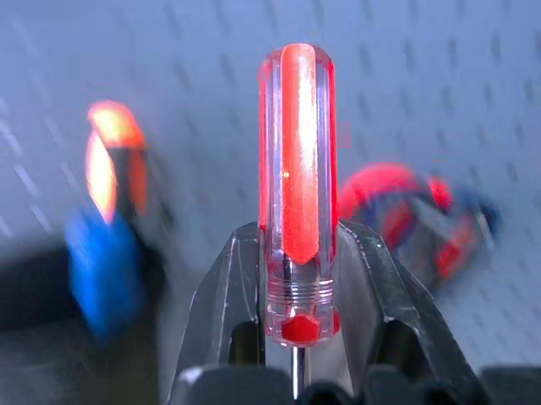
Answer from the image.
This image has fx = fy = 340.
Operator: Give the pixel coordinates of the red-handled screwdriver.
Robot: x=296, y=181
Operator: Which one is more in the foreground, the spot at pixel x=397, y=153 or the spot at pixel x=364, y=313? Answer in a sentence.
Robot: The spot at pixel x=364, y=313 is closest.
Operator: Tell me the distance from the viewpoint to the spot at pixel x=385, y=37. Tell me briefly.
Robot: About 17.5 centimetres.
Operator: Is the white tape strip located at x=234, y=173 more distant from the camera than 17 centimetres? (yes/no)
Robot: I don't see the white tape strip anywhere in the frame.
